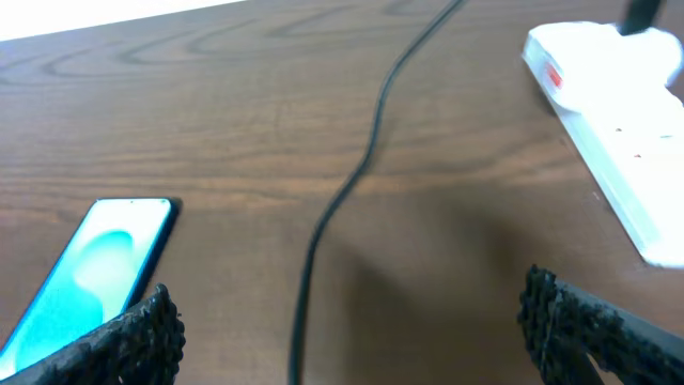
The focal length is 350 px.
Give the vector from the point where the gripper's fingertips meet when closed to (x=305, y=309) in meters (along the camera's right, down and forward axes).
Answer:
(-0.020, 0.036, 0.112)

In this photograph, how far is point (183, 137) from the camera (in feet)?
1.056

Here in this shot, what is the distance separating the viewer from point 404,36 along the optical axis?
0.367 m

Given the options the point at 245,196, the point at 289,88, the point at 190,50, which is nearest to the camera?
the point at 245,196

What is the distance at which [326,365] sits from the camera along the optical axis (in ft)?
0.614

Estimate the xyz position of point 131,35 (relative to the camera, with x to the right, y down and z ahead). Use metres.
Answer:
(-0.284, -0.213, 0.472)

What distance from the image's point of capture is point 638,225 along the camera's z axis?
191mm

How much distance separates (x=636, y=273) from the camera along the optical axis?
0.624 ft

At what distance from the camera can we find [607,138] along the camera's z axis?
0.711 feet

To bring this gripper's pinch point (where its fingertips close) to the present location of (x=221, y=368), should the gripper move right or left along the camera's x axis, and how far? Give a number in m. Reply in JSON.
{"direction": "left", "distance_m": 0.066}

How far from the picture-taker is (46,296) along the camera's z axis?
23.1cm

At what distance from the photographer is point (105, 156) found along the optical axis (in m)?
0.322

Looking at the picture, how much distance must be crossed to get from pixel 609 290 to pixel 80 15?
684 mm

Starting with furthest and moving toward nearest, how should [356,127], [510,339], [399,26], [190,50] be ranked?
[190,50] > [399,26] > [356,127] > [510,339]

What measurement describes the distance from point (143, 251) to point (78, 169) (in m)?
0.145

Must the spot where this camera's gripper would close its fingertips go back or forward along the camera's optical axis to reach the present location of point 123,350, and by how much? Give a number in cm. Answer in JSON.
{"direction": "back", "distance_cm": 1.7}

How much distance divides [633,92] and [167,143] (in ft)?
1.189

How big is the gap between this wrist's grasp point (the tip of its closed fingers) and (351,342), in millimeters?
109

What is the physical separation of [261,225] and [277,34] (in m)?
0.266

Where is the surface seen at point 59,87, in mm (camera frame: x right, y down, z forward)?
(-339, -126, 416)

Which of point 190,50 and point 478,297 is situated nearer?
point 478,297

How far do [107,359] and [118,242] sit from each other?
0.679 ft

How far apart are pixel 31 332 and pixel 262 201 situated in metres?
0.165

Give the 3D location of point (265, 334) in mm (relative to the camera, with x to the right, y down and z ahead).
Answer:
(-43, 84, 202)

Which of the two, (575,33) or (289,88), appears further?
(289,88)

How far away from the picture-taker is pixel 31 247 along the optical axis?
0.269 metres

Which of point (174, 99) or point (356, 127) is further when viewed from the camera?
point (174, 99)
